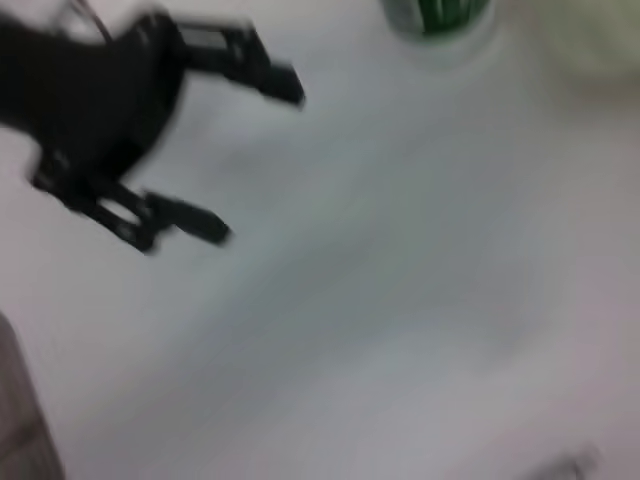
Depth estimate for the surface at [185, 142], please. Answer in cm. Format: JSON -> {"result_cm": 38.7}
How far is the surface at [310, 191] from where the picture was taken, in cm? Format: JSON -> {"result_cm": 34.9}
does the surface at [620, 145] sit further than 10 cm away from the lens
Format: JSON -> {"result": true}
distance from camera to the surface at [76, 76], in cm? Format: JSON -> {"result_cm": 23.0}
